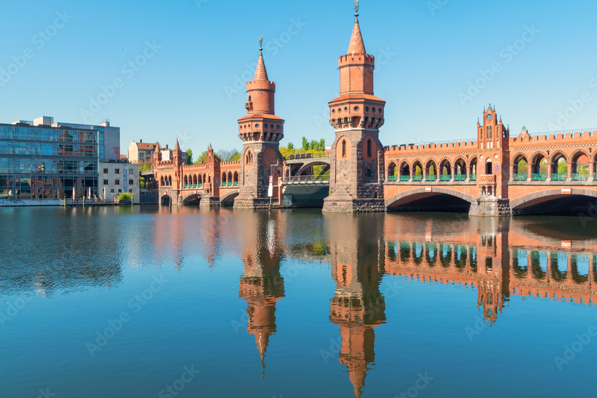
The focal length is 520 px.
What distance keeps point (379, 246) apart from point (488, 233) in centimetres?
1331

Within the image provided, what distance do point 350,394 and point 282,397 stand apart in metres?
1.49

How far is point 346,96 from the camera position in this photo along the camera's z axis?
77370 millimetres

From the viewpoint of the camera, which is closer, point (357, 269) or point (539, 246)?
point (357, 269)

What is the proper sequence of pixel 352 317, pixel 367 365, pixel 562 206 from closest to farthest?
1. pixel 367 365
2. pixel 352 317
3. pixel 562 206

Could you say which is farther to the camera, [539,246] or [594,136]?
[594,136]

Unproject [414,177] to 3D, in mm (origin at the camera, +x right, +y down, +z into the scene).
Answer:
(17187, -3232, 77342)

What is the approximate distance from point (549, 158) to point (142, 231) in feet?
154

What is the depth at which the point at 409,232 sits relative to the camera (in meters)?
45.8

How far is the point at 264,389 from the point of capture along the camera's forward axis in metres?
11.7

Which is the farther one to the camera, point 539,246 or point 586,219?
point 586,219

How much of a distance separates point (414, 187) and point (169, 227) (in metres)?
37.7

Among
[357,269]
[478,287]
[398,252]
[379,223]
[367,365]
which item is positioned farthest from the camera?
[379,223]

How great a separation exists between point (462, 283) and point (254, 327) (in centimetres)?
1085

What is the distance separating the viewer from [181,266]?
2810cm

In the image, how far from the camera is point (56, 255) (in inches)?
1268

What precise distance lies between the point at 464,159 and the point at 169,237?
147 feet

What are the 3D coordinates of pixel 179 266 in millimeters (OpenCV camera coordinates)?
(-6398, 3627, 28115)

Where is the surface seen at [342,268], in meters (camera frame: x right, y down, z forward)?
(2.28, 3.58, 27.08)

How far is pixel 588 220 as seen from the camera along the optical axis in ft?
195

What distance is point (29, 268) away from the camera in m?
27.3

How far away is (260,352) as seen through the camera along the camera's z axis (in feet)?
46.5

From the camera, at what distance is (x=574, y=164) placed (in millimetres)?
59801
